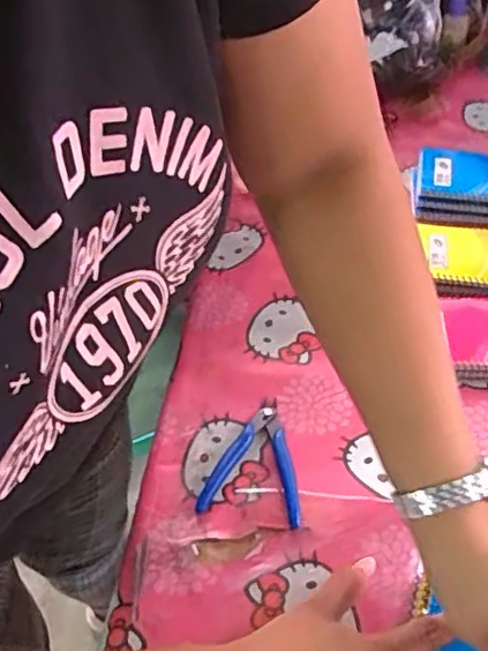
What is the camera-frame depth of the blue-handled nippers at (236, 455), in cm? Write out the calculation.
Opposite edges: (272, 403), (196, 513)
Physical span across the view ≈ 11.4 cm
Apparent span = √((272 - 196)² + (513 - 403)²) = 134 px
Focal length ≈ 660 px
Distance = focal length · physical span / apparent span = 660 · 11.4 / 134 = 56.1 cm
